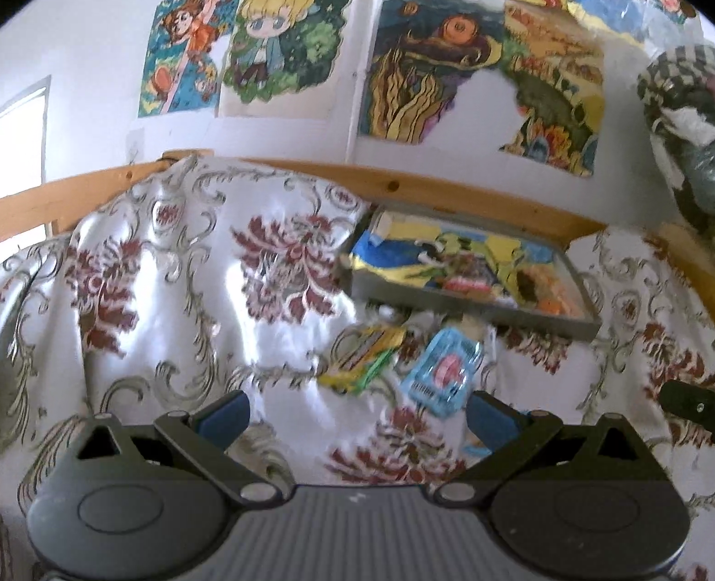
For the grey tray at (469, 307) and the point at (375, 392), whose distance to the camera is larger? the grey tray at (469, 307)
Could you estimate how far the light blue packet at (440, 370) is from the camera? about 336 millimeters
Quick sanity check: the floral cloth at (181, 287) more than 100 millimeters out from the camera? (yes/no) yes
